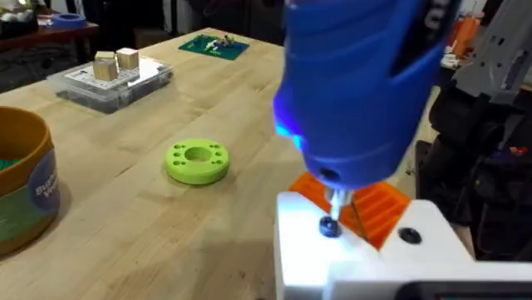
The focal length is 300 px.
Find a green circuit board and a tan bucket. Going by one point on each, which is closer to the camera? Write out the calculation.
Green circuit board: at (214, 45), depth ≈ 88.2 cm
Tan bucket: at (21, 178), depth ≈ 25.8 cm
Compare the depths: 25.8 < 88.2
Closer: tan bucket
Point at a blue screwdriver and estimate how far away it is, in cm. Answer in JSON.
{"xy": [357, 83], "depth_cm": 9.3}
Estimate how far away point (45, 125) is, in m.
0.301
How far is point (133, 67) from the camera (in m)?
0.598
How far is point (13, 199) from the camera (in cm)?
25.9
